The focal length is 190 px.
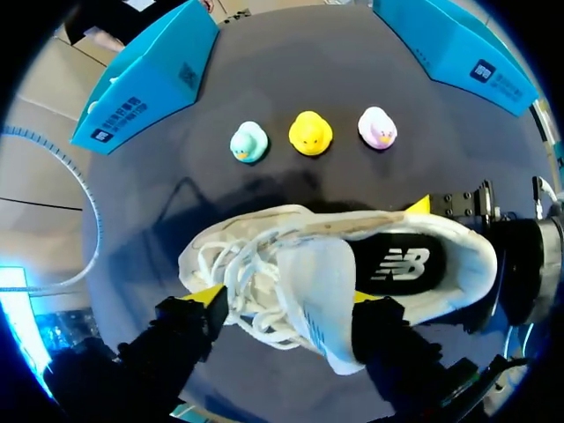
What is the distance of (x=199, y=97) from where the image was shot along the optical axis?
0.26 m

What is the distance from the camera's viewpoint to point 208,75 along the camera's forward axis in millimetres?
259

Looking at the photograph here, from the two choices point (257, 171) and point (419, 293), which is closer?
point (419, 293)

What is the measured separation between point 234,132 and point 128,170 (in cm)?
27.0

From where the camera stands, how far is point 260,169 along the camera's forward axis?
218 mm

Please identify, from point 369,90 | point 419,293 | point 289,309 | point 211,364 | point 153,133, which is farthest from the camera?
point 153,133

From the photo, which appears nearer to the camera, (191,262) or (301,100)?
(191,262)

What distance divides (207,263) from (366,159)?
0.632 feet

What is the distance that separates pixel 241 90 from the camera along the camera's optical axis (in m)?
0.24

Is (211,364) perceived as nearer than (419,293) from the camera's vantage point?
No

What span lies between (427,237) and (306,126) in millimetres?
162

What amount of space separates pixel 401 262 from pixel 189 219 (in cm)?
25.7

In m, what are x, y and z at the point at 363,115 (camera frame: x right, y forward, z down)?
(0.094, 0.175, -0.113)

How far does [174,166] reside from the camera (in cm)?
25.2

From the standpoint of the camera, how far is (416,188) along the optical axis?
0.571 ft

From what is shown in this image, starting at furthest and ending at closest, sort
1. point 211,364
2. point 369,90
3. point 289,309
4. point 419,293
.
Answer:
point 211,364 → point 369,90 → point 419,293 → point 289,309

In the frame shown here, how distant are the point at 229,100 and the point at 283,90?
8.5 cm

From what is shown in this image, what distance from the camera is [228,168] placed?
0.747 ft

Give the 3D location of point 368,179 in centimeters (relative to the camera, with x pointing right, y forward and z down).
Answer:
(9.8, 18.8, -4.0)

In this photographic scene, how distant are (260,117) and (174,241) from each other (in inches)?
8.38

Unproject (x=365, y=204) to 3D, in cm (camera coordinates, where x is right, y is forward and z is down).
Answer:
(9.2, 18.8, -1.2)

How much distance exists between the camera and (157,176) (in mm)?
261

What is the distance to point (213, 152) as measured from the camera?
0.774ft
